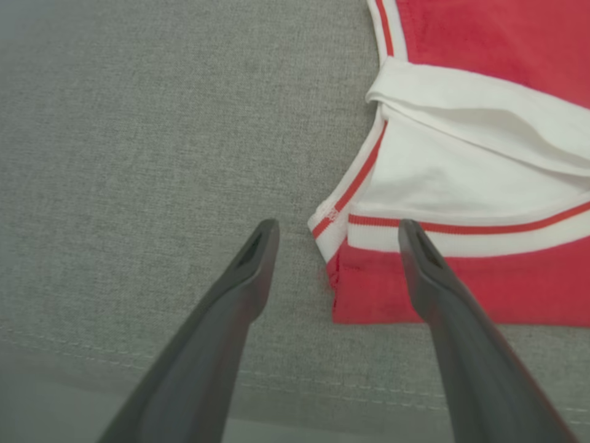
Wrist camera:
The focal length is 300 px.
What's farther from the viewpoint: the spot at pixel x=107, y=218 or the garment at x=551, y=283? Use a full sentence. Depth comparison of the spot at pixel x=107, y=218 and the garment at x=551, y=283: the farther is the spot at pixel x=107, y=218.
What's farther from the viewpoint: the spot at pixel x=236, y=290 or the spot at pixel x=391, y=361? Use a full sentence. Depth comparison of the spot at pixel x=236, y=290 and the spot at pixel x=391, y=361: the farther is the spot at pixel x=391, y=361.
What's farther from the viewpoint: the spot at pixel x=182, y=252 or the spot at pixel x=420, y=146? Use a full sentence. Depth comparison of the spot at pixel x=182, y=252 and the spot at pixel x=420, y=146: the farther is the spot at pixel x=182, y=252.
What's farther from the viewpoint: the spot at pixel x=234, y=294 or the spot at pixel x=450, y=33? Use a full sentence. Depth comparison of the spot at pixel x=234, y=294 and the spot at pixel x=450, y=33: the farther is the spot at pixel x=450, y=33.
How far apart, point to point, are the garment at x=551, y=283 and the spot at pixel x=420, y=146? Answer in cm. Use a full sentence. The segment joining the garment at x=551, y=283 and the spot at pixel x=420, y=146 has a length of 8.4 cm.
